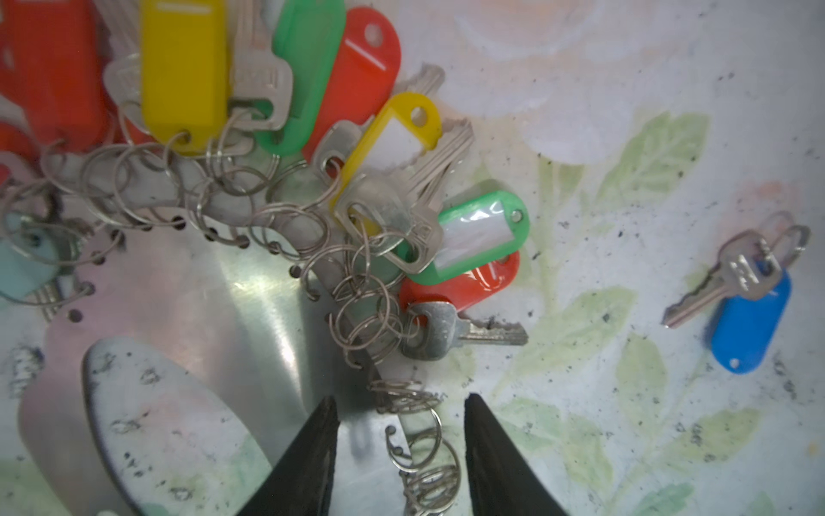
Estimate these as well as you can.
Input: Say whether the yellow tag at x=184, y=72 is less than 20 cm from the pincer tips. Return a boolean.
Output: true
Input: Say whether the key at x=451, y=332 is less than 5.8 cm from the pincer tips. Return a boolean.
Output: true
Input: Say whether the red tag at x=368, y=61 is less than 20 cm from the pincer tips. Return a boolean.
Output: true
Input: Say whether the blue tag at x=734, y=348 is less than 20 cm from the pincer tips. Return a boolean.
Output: true
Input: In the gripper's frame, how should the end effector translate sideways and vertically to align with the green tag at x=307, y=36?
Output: left: 2.6 cm; up: 10.1 cm
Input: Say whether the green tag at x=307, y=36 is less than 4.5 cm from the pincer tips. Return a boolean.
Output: false
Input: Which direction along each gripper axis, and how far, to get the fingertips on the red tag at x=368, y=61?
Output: left: 0.9 cm; up: 9.6 cm; forward: 4.4 cm
